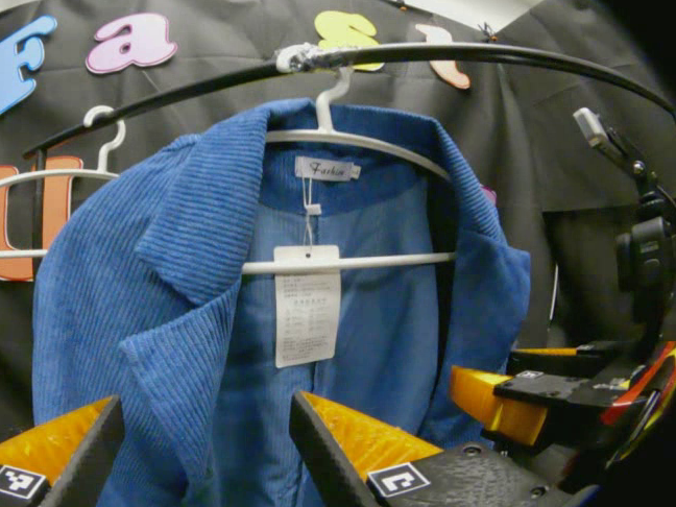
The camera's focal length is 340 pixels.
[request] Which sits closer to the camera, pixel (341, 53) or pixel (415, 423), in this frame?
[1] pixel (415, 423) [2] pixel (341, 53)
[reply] 2
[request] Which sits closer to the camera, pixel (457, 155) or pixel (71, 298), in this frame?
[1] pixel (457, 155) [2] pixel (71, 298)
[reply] 2
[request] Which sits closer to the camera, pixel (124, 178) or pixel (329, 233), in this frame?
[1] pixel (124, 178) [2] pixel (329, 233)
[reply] 1
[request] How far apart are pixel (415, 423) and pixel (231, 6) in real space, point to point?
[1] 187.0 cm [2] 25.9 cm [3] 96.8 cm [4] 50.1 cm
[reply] 3
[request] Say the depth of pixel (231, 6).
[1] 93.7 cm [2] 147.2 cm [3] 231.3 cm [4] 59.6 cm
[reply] 4
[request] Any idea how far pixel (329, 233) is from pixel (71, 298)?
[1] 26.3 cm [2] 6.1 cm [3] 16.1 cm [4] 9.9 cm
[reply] 3
